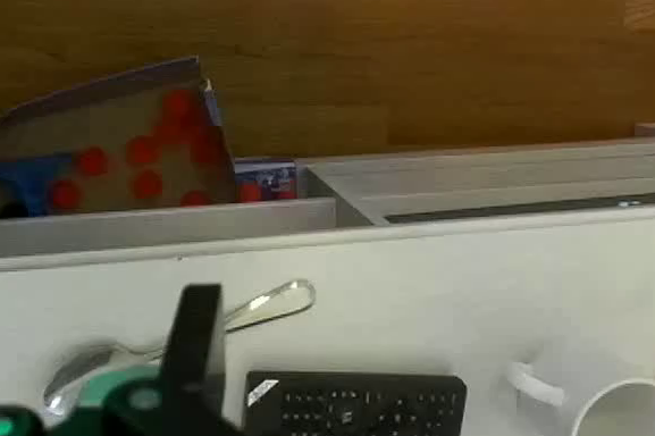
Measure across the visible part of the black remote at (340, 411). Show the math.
Actual size ≈ 15.8 cm
Edge pixels: (245, 409), (462, 415)
Size in the image = √((462 − 245)² + (415 − 409)²) = 217 px
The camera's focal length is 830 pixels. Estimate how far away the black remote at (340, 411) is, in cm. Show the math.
Depth = focal length × actual size / size in the image = 830 × 15.8 / 217 = 60.4 cm
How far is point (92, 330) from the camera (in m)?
0.562
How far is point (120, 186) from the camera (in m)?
1.056
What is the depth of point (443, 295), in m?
0.603
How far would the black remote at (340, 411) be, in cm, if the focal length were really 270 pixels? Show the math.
Depth = focal length × actual size / size in the image = 270 × 15.8 / 217 = 19.7 cm
